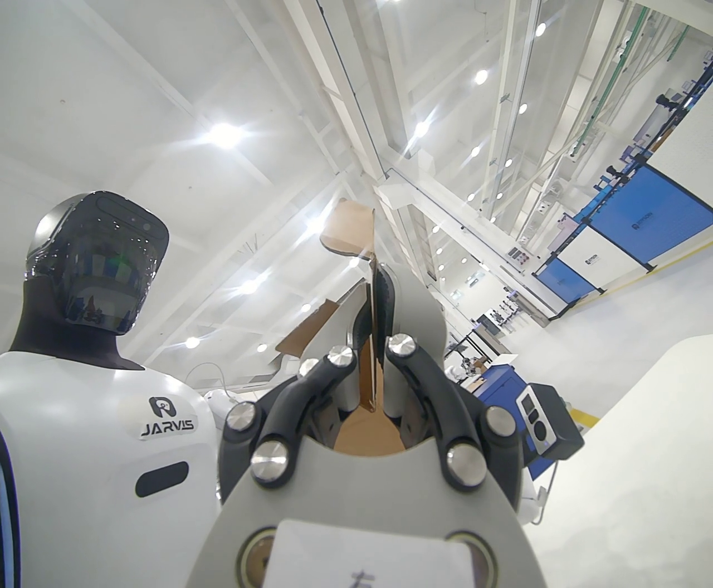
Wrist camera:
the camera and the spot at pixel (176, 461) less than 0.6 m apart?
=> yep
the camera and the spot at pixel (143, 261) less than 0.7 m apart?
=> yep
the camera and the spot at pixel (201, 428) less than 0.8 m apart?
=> yep
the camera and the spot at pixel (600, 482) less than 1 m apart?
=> yep
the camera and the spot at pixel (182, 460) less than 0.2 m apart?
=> nope
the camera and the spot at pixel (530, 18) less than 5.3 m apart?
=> yep
